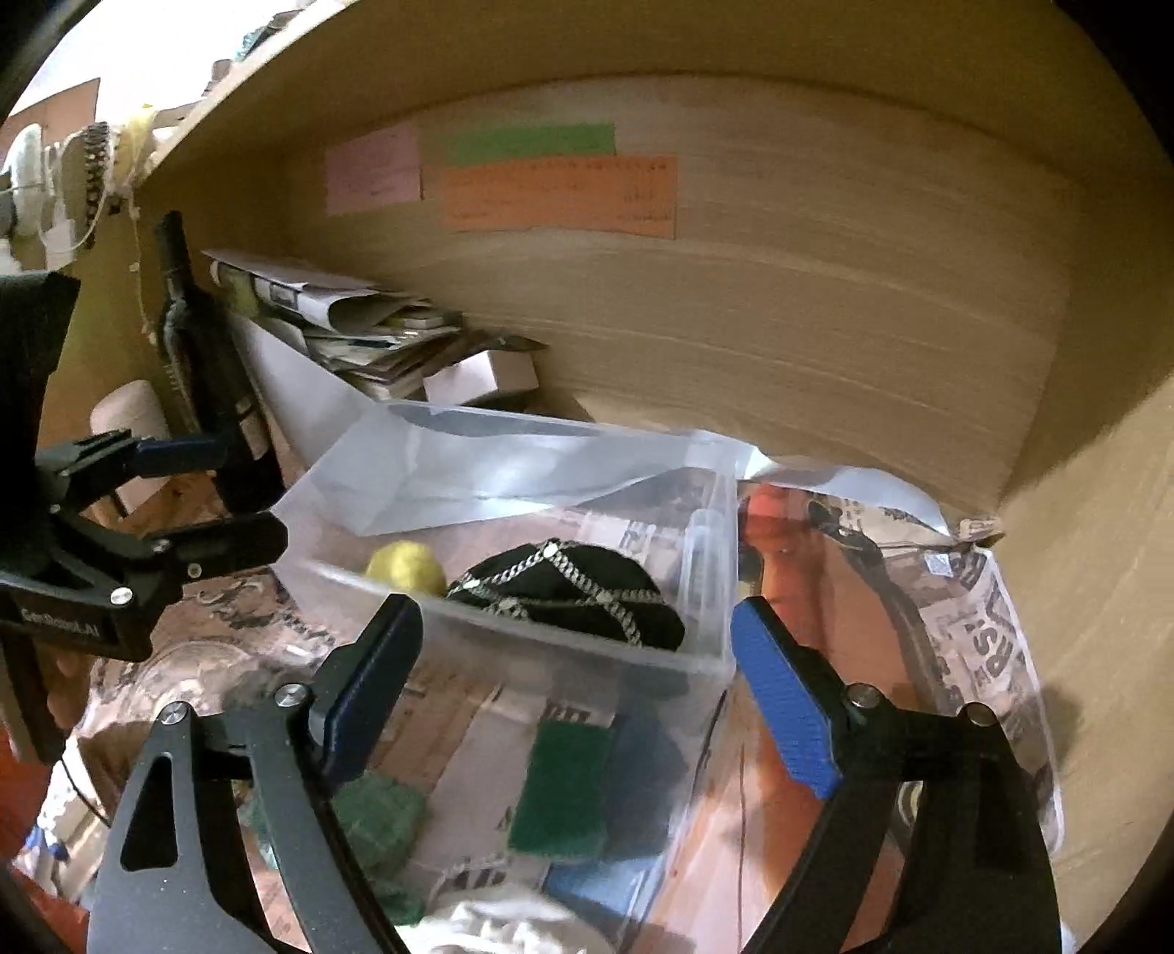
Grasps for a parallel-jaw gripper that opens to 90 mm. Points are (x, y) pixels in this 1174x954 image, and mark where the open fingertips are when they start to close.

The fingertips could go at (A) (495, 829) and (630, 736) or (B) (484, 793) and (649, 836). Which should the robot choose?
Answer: B

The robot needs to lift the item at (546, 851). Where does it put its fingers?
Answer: [[505, 783], [630, 806]]

